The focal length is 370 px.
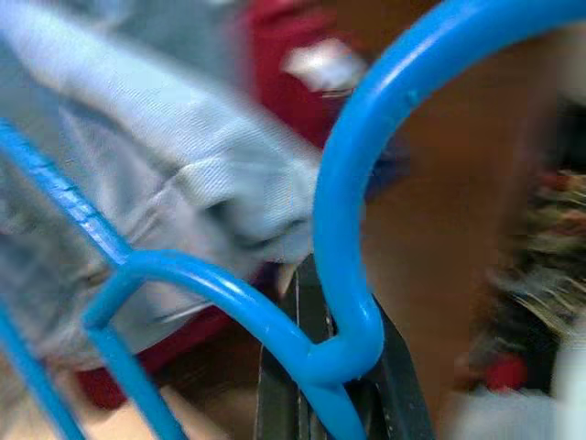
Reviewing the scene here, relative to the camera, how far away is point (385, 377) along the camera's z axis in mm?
65

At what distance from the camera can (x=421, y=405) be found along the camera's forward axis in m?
0.064

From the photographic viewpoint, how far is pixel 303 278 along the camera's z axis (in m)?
0.081

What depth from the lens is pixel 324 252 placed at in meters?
0.057

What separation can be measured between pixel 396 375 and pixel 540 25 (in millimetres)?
60

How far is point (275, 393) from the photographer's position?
65 millimetres

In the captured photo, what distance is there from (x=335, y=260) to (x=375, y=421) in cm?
2.9

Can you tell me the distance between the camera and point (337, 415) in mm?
61

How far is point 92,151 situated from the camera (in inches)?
6.08

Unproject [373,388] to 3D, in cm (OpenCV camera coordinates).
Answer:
(1.4, 2.9, 6.3)

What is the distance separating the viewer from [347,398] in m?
0.062

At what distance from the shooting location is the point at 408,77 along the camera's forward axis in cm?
5.2

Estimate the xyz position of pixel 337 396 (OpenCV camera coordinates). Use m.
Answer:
(0.007, 0.030, 0.061)

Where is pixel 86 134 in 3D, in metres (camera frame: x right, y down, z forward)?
(-0.085, -0.033, 0.152)

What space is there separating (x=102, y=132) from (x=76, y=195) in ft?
0.174

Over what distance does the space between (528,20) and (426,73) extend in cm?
1.6
